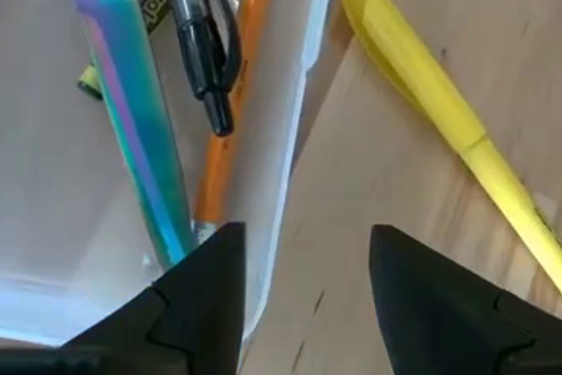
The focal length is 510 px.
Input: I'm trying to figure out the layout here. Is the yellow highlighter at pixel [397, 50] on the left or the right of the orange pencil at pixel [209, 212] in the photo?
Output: right
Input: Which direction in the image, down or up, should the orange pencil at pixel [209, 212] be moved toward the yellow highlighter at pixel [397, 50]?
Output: up
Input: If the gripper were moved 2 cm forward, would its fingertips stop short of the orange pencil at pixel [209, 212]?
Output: yes
